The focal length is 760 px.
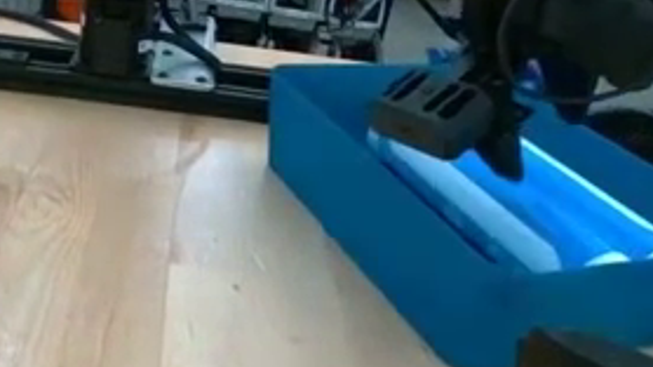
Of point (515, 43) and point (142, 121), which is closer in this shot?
point (515, 43)

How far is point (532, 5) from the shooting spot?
361 millimetres

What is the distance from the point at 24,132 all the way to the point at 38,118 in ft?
0.09

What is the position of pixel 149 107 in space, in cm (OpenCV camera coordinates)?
(-14.1, -6.1, 59.2)

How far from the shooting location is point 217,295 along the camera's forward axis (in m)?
0.40

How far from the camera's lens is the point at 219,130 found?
1.909 feet

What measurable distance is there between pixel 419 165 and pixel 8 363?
0.27m

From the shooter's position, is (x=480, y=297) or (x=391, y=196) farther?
(x=391, y=196)

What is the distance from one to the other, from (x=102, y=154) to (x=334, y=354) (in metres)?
0.23

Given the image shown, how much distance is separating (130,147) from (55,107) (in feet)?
0.28

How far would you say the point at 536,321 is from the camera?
37.7 cm

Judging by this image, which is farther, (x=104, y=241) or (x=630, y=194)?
(x=630, y=194)

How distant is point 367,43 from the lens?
7.470ft

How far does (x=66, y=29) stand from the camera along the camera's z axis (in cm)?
67.6

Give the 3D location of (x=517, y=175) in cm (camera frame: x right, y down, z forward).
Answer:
(10.3, -0.4, 45.2)

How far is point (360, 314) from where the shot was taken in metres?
0.41

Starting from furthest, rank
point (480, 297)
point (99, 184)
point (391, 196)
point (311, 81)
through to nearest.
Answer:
1. point (311, 81)
2. point (99, 184)
3. point (391, 196)
4. point (480, 297)

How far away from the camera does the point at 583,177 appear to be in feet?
1.69

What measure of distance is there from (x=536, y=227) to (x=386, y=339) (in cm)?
11.5

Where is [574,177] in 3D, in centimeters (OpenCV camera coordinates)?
(14.4, -0.3, 49.2)

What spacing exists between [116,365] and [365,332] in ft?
0.43

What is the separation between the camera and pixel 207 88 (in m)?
0.60

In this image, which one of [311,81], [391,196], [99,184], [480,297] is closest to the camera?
[480,297]
